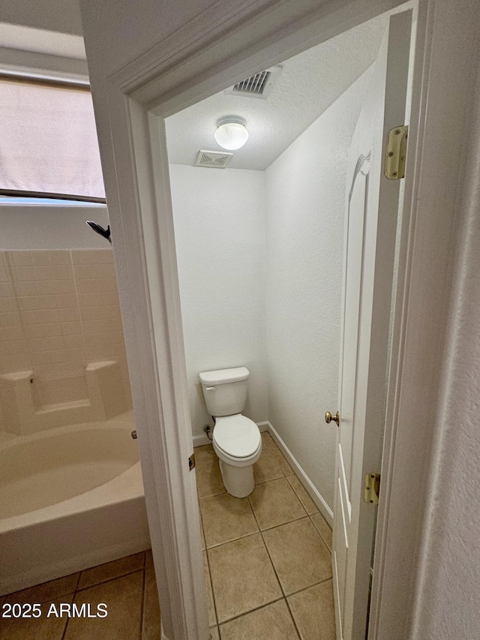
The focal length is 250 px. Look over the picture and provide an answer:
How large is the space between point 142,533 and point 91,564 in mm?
294

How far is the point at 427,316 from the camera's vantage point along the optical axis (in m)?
0.43

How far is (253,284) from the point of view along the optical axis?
2.15 metres

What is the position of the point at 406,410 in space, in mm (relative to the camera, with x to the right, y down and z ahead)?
(304, 166, 460)

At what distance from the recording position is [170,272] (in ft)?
2.33

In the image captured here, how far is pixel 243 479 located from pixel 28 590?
3.87ft

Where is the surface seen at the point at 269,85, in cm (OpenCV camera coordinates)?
(13, -100, 107)

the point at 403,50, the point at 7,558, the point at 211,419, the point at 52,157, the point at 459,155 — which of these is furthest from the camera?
the point at 211,419

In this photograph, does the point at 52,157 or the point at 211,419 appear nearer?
the point at 52,157

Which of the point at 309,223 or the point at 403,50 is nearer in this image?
the point at 403,50

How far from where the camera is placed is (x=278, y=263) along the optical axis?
1919 mm

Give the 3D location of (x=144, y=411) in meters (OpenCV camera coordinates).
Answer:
(-0.31, 0.30, 0.81)

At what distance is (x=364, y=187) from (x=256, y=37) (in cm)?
41

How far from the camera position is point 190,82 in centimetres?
54

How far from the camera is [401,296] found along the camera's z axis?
440 millimetres

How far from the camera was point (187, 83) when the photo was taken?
1.79ft

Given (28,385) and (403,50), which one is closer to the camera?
(403,50)

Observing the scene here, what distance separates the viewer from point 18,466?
172 cm

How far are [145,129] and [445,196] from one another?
25.9 inches

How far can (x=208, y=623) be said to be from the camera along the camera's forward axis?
107 cm

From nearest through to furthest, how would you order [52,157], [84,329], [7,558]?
[7,558], [52,157], [84,329]

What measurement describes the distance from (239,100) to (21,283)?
1754 mm

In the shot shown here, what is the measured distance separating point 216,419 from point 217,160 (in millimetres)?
1925
